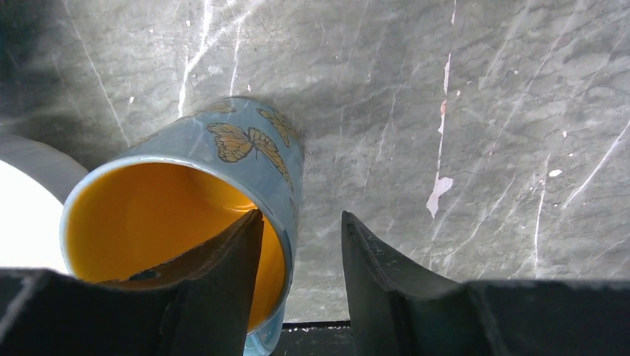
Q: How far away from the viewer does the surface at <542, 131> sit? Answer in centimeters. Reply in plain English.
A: Looking through the camera, the surface at <542, 131> is about 21.4 cm away.
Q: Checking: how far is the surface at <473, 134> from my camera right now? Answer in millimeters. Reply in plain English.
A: The camera is separated from the surface at <473, 134> by 215 mm.
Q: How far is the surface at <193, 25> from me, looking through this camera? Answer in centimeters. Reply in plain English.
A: The surface at <193, 25> is at a depth of 18.9 cm.
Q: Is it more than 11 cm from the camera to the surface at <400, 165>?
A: Yes.
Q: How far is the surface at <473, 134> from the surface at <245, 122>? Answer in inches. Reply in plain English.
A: The surface at <473, 134> and the surface at <245, 122> are 6.1 in apart.
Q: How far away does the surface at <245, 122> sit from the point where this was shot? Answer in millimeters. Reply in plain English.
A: Relative to the camera, the surface at <245, 122> sits at a depth of 153 mm.
